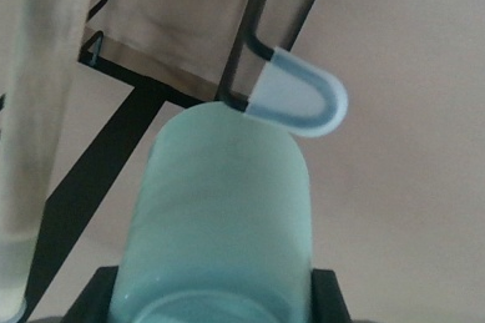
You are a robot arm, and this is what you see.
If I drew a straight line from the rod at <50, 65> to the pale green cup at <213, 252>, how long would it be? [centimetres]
Close to 6.3 centimetres.

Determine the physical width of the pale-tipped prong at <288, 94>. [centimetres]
It measures about 2.4 centimetres.

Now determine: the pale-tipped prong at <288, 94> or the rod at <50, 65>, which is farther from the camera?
It would be the pale-tipped prong.

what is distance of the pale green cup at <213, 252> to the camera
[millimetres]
It's roughly 128 millimetres from the lens.

